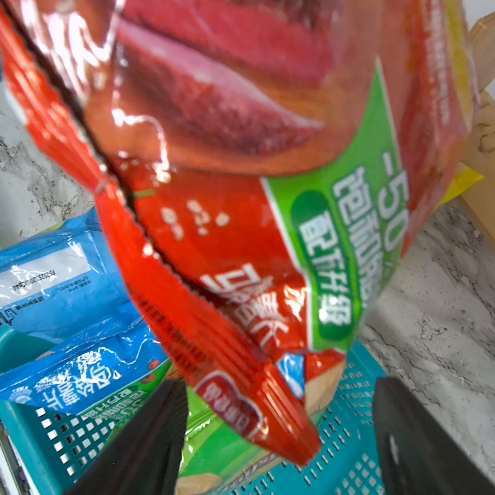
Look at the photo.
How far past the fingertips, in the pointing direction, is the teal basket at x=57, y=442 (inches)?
3.8
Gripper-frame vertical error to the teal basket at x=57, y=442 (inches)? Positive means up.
-7.4
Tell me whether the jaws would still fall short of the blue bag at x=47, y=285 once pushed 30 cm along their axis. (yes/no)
No.
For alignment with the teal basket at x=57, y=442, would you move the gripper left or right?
left
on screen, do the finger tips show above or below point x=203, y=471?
Above.
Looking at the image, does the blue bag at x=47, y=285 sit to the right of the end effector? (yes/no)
No.
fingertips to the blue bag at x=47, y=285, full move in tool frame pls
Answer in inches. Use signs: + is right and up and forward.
(-5.9, -1.6, 4.1)
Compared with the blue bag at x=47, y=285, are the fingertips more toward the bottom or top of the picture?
Bottom.
